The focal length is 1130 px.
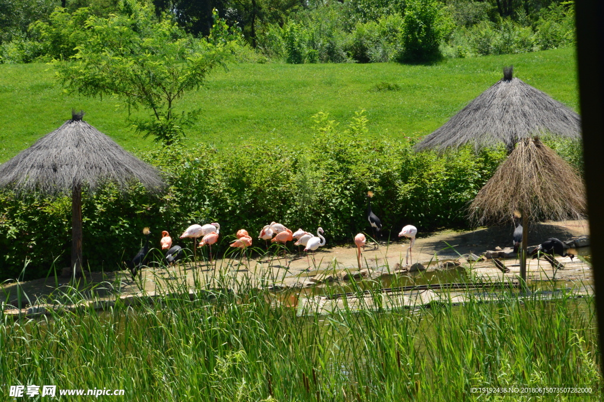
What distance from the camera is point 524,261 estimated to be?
11.9 meters

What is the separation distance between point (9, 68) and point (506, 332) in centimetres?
4456

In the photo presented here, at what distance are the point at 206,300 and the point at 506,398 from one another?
111 inches

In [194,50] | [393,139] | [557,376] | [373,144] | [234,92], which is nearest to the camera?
[557,376]

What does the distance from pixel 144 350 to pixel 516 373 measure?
2.37m

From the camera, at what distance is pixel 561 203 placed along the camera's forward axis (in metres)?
15.1

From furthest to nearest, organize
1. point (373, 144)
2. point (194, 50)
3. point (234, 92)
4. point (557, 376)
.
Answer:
1. point (234, 92)
2. point (194, 50)
3. point (373, 144)
4. point (557, 376)

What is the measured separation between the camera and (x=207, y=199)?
1881 centimetres

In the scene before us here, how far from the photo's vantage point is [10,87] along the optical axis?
43.6m

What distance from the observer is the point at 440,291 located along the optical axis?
807cm

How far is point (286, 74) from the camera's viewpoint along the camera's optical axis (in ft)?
167

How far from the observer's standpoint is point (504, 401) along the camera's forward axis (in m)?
6.07

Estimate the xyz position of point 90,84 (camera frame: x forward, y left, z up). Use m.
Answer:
(22.27, 4.16, 2.29)

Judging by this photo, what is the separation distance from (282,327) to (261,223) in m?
11.9

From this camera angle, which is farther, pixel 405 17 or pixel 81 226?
pixel 405 17

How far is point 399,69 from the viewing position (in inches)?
2009

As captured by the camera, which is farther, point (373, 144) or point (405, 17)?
point (405, 17)

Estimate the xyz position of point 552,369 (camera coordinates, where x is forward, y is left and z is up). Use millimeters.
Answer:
(6844, -1514, -1017)

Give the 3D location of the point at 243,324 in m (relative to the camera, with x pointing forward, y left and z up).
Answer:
(7.40, 0.38, -0.81)

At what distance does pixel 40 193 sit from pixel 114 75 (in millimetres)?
6801

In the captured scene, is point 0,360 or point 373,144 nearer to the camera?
point 0,360

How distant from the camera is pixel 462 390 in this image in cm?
636

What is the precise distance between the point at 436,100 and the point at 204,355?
120 ft
